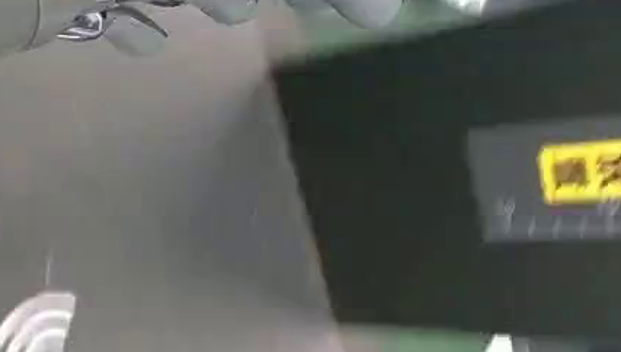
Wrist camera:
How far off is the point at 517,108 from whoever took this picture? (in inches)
roughly 10.2in
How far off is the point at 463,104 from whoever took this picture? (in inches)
roughly 10.7in
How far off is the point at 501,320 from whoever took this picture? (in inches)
roughly 11.5in
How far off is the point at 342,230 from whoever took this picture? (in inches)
roughly 12.7in
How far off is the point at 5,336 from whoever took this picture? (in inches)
roughly 7.1in
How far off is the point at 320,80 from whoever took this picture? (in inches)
roughly 11.9in
